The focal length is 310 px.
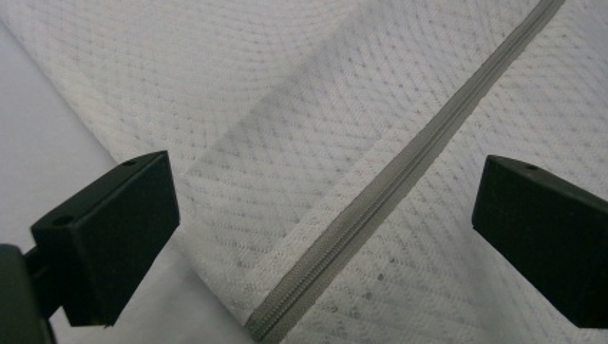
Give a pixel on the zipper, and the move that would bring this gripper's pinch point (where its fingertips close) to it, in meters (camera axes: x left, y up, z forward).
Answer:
(400, 172), offset (-0.031, 0.002, 0.020)

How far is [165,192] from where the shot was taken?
0.279 feet

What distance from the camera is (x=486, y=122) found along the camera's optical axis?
14.3 cm

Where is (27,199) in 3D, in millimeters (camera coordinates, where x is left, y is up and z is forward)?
(114, -11, 127)

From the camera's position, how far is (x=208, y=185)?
0.424 feet

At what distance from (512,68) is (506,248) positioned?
117 millimetres

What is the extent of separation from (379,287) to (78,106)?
0.155 metres

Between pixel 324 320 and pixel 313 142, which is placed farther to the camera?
pixel 313 142

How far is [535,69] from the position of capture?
157mm

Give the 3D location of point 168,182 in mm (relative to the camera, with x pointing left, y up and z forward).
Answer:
(38, -3, 87)

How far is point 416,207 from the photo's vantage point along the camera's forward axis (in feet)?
0.412

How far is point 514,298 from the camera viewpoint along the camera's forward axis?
0.363 feet

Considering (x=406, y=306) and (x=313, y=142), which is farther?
(x=313, y=142)

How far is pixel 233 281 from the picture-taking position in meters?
0.113

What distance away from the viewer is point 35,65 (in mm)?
156

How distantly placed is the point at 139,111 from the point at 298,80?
0.249 feet

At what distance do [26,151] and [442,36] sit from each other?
20.7cm

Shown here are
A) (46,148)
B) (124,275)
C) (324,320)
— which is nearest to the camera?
(124,275)
